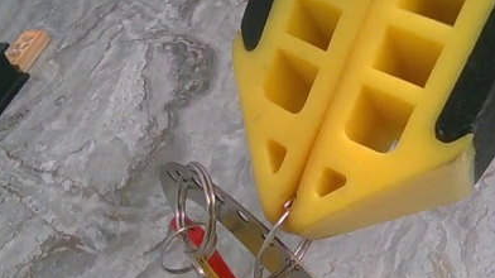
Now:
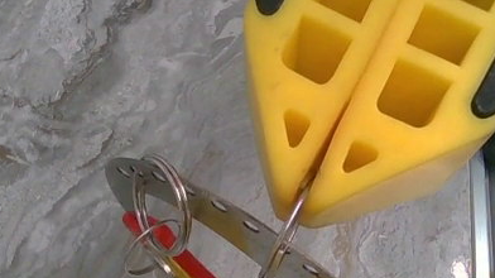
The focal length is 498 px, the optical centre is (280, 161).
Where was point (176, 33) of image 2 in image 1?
[234, 110]
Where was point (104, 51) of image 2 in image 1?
[165, 134]
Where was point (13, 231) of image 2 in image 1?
out of view
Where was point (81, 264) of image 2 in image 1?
out of view
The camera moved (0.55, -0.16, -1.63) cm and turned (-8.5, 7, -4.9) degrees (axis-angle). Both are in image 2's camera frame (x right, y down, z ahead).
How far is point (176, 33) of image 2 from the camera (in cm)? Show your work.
Same point in image 1: (234, 110)
Lens distortion: small
With the camera's turn undone = (234, 110) rotated by (8.5, -7, 4.9) degrees = (177, 25)
Disparity in y = 25 - 33 = -8 px, too small to triangulate
Depth by eye ≈ 43.8 cm
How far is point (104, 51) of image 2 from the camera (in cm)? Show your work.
Same point in image 1: (165, 134)
Lens distortion: small
With the camera's turn undone = (165, 134) rotated by (8.5, -7, 4.9) degrees = (102, 43)
Disparity in y = 43 - 51 = -8 px, too small to triangulate
Depth by eye ≈ 42.7 cm
